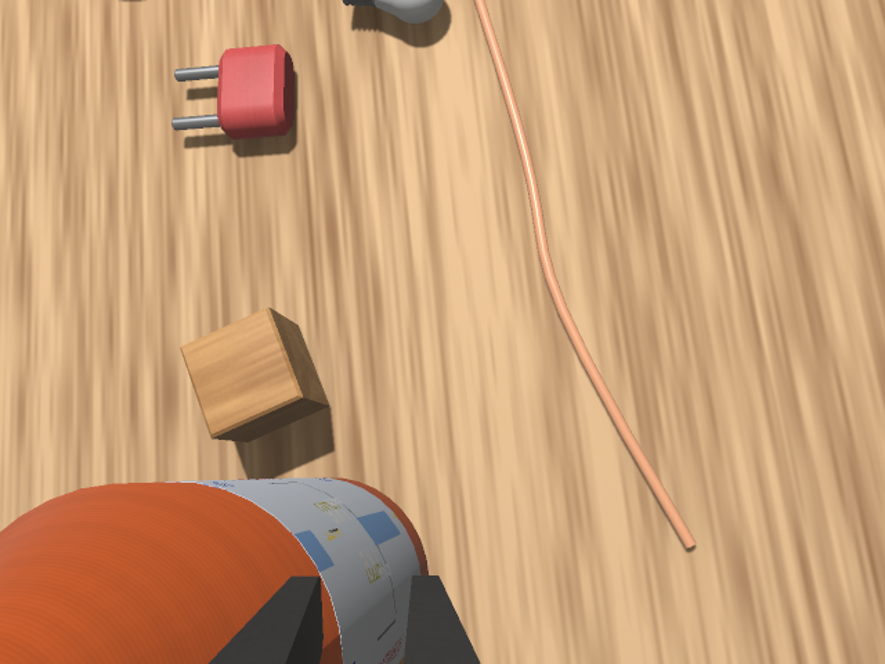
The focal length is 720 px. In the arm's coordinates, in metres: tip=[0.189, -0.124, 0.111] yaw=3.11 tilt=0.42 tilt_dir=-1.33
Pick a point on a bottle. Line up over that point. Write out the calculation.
Bottle: pixel (202, 569)
Going straight down, the gripper lands at: (464, 528)
Gap right in the picture ≈ -0.025 m
Gap up in the picture ≈ 0.004 m
Picture right, in the arm's axes = (cos(yaw), sin(yaw)) = (cos(3.11), sin(3.11)) = (-1.000, 0.032)
Picture up, in the arm's axes = (-sin(yaw), cos(yaw)) = (-0.032, -1.000)
Move = gap right × picture right + gap up × picture up = -0.025 × (-1.000, 0.032) + 0.004 × (-0.032, -1.000) = (0.025, -0.005) m
Goal = tip + move = (0.189, -0.124) + (0.025, -0.005) = (0.214, -0.129) m
Length of the move = √(0.025² + (-0.005)²) = 0.025 m
Lined up to begin with (within 0.02 m)? 0.025 ≥ 0.02, so no
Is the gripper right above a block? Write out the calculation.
Block: pixel (253, 376)
Going straight down, the gripper lands at: (464, 528)
Gap right in the picture ≈ -0.058 m
Gap up in the picture ≈ 0.045 m
Picture right, in the arm's axes = (cos(yaw), sin(yaw)) = (cos(3.11), sin(3.11)) = (-1.000, 0.032)
Picture up, in the arm's axes = (-sin(yaw), cos(yaw)) = (-0.032, -1.000)
Move = gap right × picture right + gap up × picture up = -0.058 × (-1.000, 0.032) + 0.045 × (-0.032, -1.000) = (0.057, -0.047) m
Goal = tip + move = (0.189, -0.124) + (0.057, -0.047) = (0.246, -0.171) m
Length of the move = √(0.057² + (-0.047)²) = 0.074 m
Lined up (within 0.02 m)? 0.074 ≥ 0.02, so no
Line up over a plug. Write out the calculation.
Plug: pixel (246, 93)
Going straight down, the gripper lands at: (464, 528)
Gap right in the picture ≈ -0.072 m
Gap up in the picture ≈ 0.145 m
Picture right, in the arm's axes = (cos(yaw), sin(yaw)) = (cos(3.11), sin(3.11)) = (-1.000, 0.032)
Picture up, in the arm's axes = (-sin(yaw), cos(yaw)) = (-0.032, -1.000)
Move = gap right × picture right + gap up × picture up = -0.072 × (-1.000, 0.032) + 0.145 × (-0.032, -1.000) = (0.067, -0.147) m
Goal = tip + move = (0.189, -0.124) + (0.067, -0.147) = (0.256, -0.271) m
Length of the move = √(0.067² + (-0.147)²) = 0.162 m
Lined up to begin with (within 0.02 m)? 0.162 ≥ 0.02, so no
